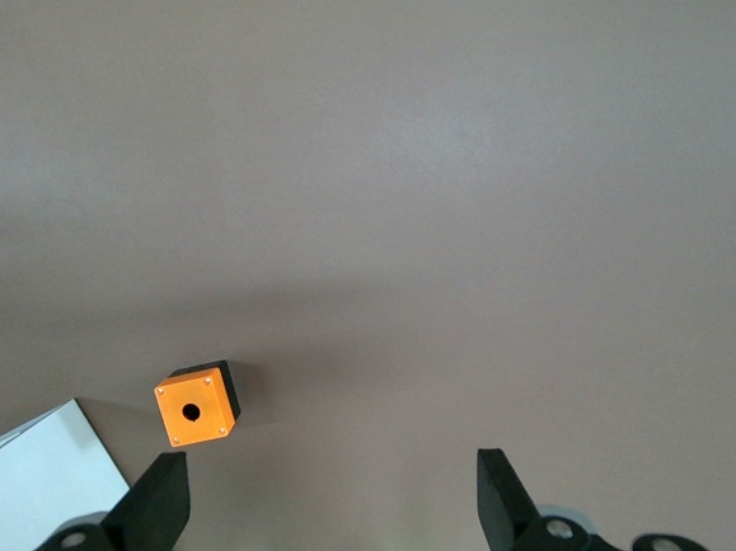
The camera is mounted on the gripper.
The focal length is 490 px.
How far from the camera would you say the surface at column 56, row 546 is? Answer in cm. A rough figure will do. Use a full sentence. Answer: The surface at column 56, row 546 has a depth from the camera of 10 centimeters.
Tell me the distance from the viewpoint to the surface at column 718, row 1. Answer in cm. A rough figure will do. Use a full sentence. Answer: The depth of the surface at column 718, row 1 is 56 centimeters.
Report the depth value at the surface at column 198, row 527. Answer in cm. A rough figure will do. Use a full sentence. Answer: The camera is separated from the surface at column 198, row 527 by 68 centimeters.
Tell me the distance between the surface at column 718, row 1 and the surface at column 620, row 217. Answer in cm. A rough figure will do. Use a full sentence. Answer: The distance of the surface at column 718, row 1 from the surface at column 620, row 217 is about 26 centimeters.
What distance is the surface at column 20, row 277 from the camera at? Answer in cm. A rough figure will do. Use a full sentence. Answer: The distance between the lens and the surface at column 20, row 277 is 62 centimeters.
